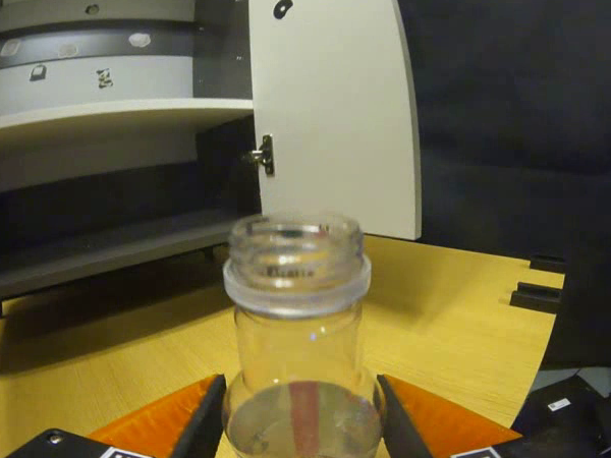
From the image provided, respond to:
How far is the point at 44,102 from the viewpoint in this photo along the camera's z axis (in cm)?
42.4

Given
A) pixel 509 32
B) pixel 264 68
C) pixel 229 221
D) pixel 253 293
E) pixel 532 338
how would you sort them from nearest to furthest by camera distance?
pixel 253 293
pixel 532 338
pixel 264 68
pixel 229 221
pixel 509 32

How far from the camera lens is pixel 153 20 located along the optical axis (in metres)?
0.528

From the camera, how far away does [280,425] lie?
0.308 ft

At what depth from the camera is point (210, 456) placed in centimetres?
9.3

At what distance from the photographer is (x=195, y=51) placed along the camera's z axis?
59.3 centimetres

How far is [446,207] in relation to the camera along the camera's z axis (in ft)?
3.283

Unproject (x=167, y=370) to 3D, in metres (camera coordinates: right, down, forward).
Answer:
(-0.167, 0.193, 0.332)

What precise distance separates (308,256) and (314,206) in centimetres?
31.8

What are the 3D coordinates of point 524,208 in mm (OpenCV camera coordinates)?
(930, -113, 1154)

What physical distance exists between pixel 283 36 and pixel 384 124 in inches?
8.63

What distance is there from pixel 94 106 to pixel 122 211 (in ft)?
1.119

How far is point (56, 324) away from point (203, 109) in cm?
48.0

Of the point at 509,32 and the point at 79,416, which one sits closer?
the point at 79,416

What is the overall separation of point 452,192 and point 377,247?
438mm

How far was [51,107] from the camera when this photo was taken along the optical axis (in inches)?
17.21

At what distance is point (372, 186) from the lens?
329 mm

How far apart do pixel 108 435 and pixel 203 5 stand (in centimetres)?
82.7

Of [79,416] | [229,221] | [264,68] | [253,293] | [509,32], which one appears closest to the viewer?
[253,293]

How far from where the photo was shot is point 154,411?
0.315ft

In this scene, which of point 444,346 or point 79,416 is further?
point 444,346

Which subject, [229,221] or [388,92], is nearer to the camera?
[388,92]

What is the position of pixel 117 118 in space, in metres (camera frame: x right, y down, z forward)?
(-0.238, -0.164, 0.345)
